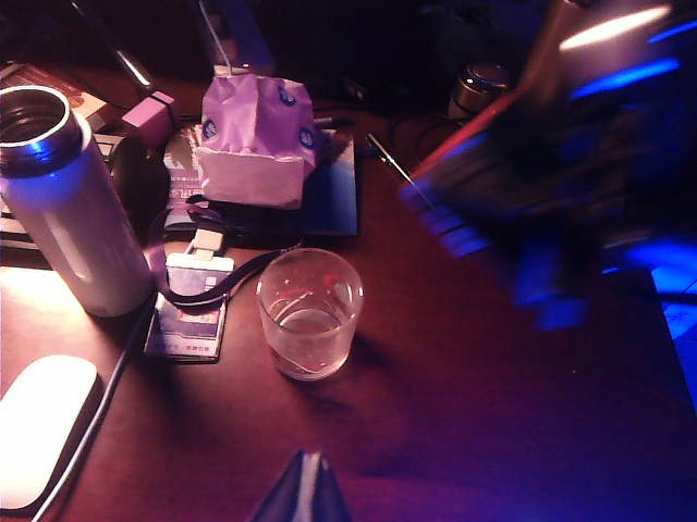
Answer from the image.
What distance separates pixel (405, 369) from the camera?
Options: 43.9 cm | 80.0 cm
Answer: 43.9 cm
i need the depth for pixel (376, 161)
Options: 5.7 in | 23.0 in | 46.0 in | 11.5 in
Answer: 23.0 in
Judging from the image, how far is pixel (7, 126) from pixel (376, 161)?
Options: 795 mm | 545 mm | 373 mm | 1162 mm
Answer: 373 mm
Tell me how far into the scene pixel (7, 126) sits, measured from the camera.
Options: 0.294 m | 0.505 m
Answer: 0.294 m
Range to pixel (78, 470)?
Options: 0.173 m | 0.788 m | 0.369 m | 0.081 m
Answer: 0.369 m
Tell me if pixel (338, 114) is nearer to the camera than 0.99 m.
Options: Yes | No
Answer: Yes
